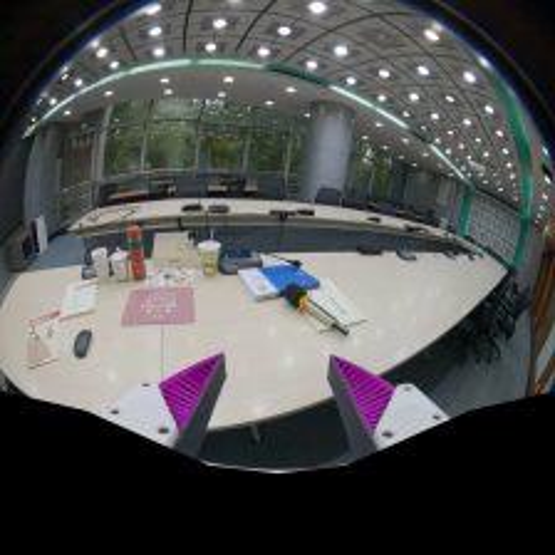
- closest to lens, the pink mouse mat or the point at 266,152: the pink mouse mat
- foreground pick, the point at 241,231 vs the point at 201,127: the point at 241,231
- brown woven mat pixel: not in the image
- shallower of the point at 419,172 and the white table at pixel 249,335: the white table at pixel 249,335
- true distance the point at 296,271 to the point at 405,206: 1038 cm
